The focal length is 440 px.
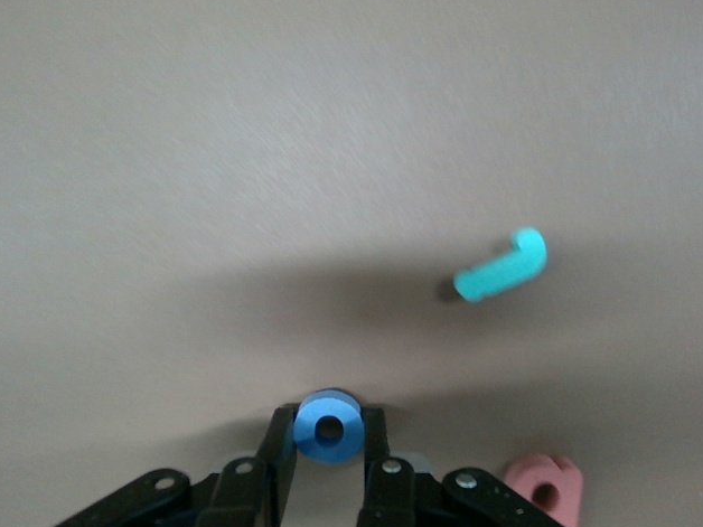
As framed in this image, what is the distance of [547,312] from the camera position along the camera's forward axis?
0.514 feet

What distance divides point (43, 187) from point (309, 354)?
115 millimetres

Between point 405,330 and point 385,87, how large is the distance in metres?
0.087

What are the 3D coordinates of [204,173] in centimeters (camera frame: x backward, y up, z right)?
(-15.6, 3.2, -5.3)

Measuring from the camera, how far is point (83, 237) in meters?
0.160

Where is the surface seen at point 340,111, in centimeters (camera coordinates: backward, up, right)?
(-15.3, 5.4, -0.4)

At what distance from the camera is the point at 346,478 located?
0.538 ft

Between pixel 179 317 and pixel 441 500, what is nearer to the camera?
pixel 441 500

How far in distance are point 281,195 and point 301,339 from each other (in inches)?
2.09

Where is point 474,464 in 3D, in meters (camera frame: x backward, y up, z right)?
(-0.163, -0.077, 0.047)

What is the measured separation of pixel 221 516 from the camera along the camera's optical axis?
3.53 inches

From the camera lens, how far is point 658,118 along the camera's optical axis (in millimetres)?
150

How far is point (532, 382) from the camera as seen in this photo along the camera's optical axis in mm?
159

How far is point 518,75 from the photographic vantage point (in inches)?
5.92

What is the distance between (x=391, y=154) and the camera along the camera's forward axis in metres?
0.154

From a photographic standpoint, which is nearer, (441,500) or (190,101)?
(441,500)

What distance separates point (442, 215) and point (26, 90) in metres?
0.156

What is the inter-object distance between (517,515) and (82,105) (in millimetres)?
185

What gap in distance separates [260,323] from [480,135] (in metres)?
0.104

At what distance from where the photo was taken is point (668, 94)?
0.149m

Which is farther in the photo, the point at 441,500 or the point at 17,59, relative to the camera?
the point at 17,59
